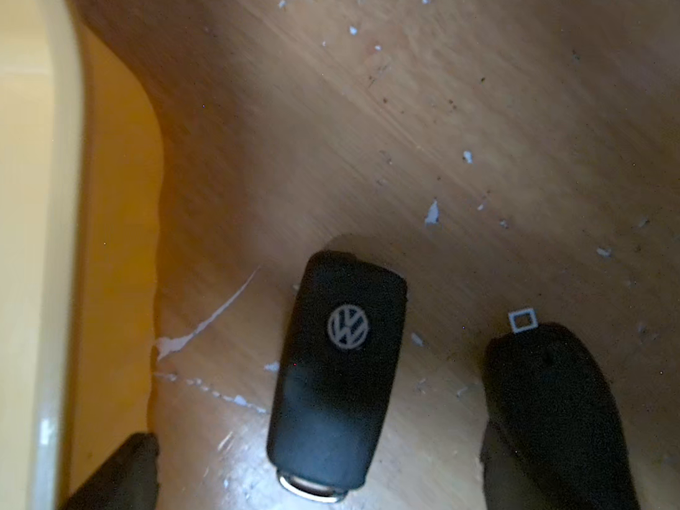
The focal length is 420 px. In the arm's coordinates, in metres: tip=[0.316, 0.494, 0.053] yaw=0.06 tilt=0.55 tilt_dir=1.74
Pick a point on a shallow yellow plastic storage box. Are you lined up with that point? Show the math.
Shallow yellow plastic storage box: pixel (63, 104)
Spot straight below the gripper: (318, 411)
Error right in the picture ≈ -0.047 m
Error up in the picture ≈ 0.070 m
Picture right, in the arm's axes = (cos(yaw), sin(yaw)) = (cos(0.06), sin(0.06)) = (0.998, 0.060)
Picture up, in the arm's axes = (-sin(yaw), cos(yaw)) = (-0.060, 0.998)
Move = error right × picture right + error up × picture up = -0.047 × (0.998, 0.060) + 0.070 × (-0.060, 0.998) = (-0.051, 0.067) m
Goal = tip + move = (0.316, 0.494) + (-0.051, 0.067) = (0.265, 0.561) m
Distance to move = √((-0.051)² + 0.067²) = 0.084 m
Lined up (within 0.02 m)? 0.084 ≥ 0.02, so no
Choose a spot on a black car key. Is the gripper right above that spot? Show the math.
Black car key: pixel (343, 361)
Spot straight below the gripper: (318, 411)
Error right in the picture ≈ 0.008 m
Error up in the picture ≈ 0.014 m
Picture right, in the arm's axes = (cos(yaw), sin(yaw)) = (cos(0.06), sin(0.06)) = (0.998, 0.060)
Picture up, in the arm's axes = (-sin(yaw), cos(yaw)) = (-0.060, 0.998)
Move = error right × picture right + error up × picture up = 0.008 × (0.998, 0.060) + 0.014 × (-0.060, 0.998) = (0.007, 0.014) m
Goal = tip + move = (0.316, 0.494) + (0.007, 0.014) = (0.323, 0.508) m
Distance to move = √(0.007² + 0.014²) = 0.016 m
Lined up (within 0.02 m)? 0.016 < 0.02, so yes
